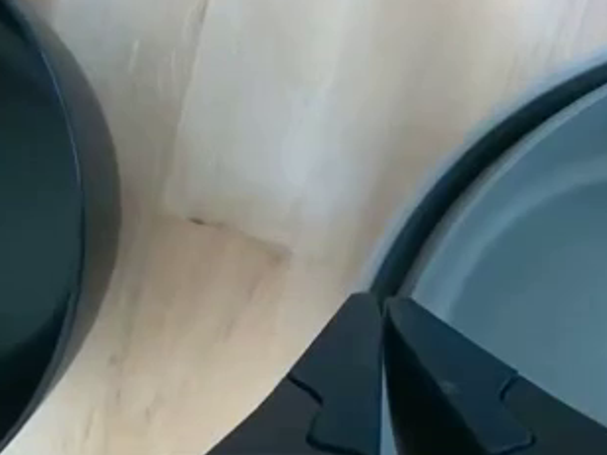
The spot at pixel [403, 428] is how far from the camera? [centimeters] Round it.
I'd estimate 9cm.

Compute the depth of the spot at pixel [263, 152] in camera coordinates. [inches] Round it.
It's 7in away.

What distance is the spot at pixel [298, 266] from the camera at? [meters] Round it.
I'd say 0.19m.

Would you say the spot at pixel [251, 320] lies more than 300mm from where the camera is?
No

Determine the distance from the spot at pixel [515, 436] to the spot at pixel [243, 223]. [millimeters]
approx 137mm

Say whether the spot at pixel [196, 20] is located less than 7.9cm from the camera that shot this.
No

